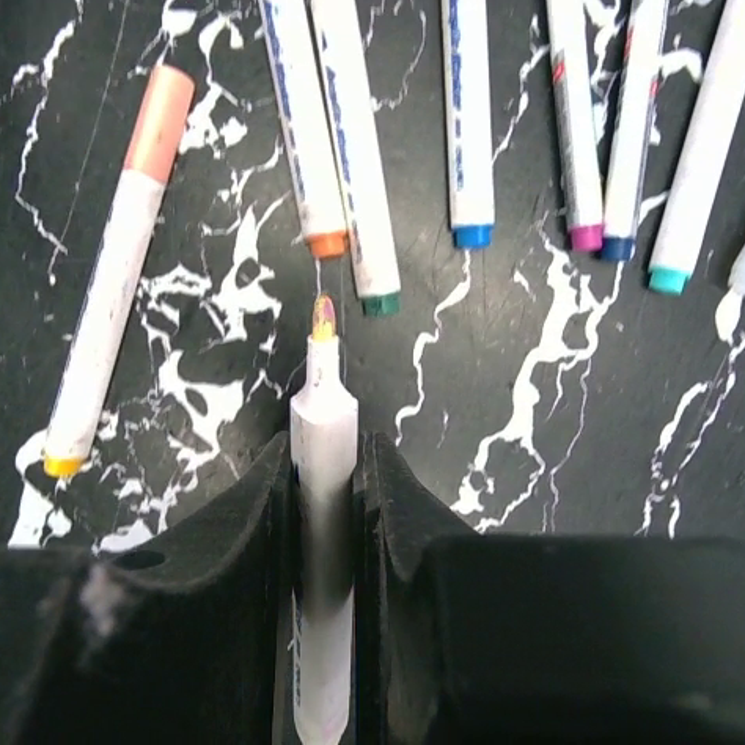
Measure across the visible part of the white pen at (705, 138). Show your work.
True size ≈ 1.2 cm
Opposite edges: (687, 133), (728, 145)
Size in pixels = √((728 − 687)² + (145 − 133)²) = 43 px
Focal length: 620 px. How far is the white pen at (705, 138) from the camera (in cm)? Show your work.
Distance from the camera = focal length × true size ÷ size in pixels = 620 × 1.2 ÷ 43 = 17.3 cm
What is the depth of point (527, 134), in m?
0.189
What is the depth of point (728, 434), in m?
0.210
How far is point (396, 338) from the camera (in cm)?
19.5
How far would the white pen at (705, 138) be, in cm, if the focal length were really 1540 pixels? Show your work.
Distance from the camera = focal length × true size ÷ size in pixels = 1540 × 1.2 ÷ 43 = 43.0 cm
